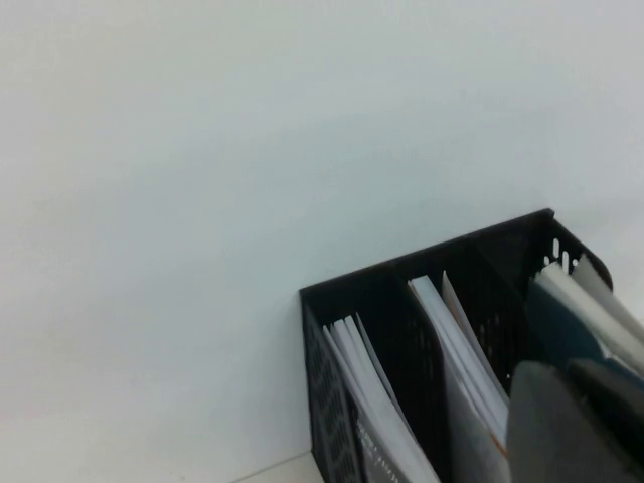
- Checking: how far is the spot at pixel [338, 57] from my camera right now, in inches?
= 14.9
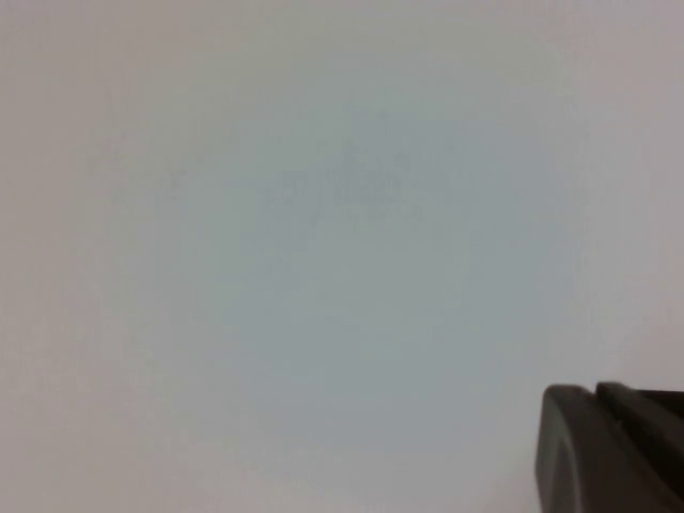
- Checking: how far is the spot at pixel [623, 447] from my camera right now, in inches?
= 3.4
